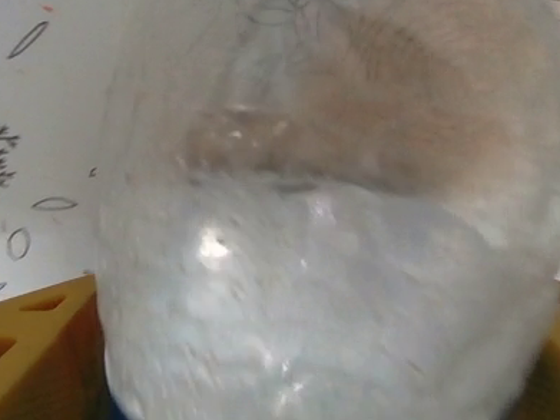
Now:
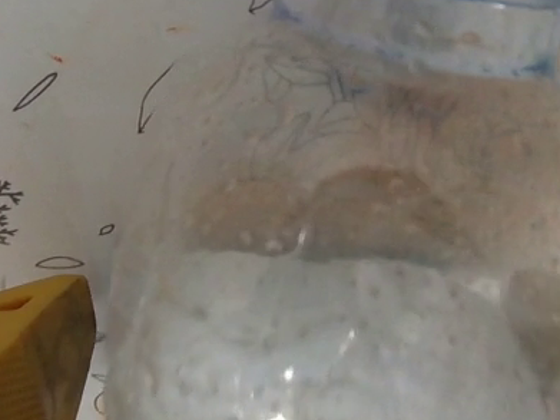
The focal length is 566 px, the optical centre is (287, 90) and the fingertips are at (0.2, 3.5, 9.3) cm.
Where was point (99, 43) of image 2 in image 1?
out of view
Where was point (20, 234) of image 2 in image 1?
[18, 176]
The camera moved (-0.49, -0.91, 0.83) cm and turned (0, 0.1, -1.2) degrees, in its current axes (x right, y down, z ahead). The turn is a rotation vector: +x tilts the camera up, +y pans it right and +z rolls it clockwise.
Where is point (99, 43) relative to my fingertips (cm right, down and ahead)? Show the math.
Match in image 1: out of view, so can't triangulate
Depth by eye ≈ 7.9 cm
Right of the camera = (x - centre x) × depth / focal length = (99 - 287) × 7.9 / 566 = -2.6 cm
Down from the camera = (y - centre y) × depth / focal length = (43 - 90) × 7.9 / 566 = -0.7 cm
Offset = (right, down, depth) - fingertips = (-2.6, -0.7, 7.9) - (0.2, 3.5, 9.3) = (-2.8, -4.2, -1.4) cm
Between the fingers? no
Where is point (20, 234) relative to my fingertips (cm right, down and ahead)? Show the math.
Match in image 1: (18, 176)
Lens distortion: small
With the camera's turn undone = (18, 176) rotated by (0, -0.1, 1.2) degrees = (15, 170)
Shift in y = 170 - 234 = -64 px
Pixels from centre = 170 - 90 = 80 px
Depth = (focal length × move down - pixels from centre × move ahead) / shift = (566 × (-0.91) - 80 × 0.83) / (-64) = (-515.06 - 66.4) / (-64) = -581.46 / (-64) = 9.1 cm
Right of the camera = (x - centre x) × depth / focal length = (20 - 287) × 9.1 / 566 = -4.3 cm
Down from the camera = (y - centre y) × depth / focal length = (234 - 90) × 9.1 / 566 = 2.3 cm
Offset = (right, down, depth) - fingertips = (-4.3, 2.3, 9.1) - (0.2, 3.5, 9.3) = (-4.5, -1.2, -0.2) cm
Between the fingers? maybe
